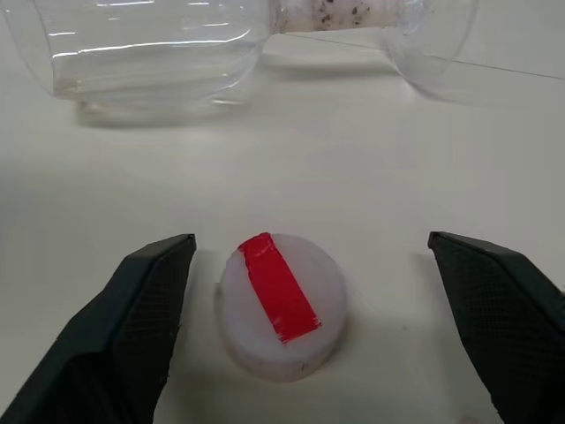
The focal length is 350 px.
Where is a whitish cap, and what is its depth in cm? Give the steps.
Position in the image: (282, 305)
Edge pixels: (267, 378), (295, 236)
Size in pixels = sqrt((295 - 267)**2 + (378 - 236)**2) = 145 px
Real size ~ 3.8 cm
Distance from the camera = focal length * real size / size in pixels = 350 * 3.8 / 145 = 9.2 cm
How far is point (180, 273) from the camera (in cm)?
8.2
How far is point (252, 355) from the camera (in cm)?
8.2
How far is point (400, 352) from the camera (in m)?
0.09
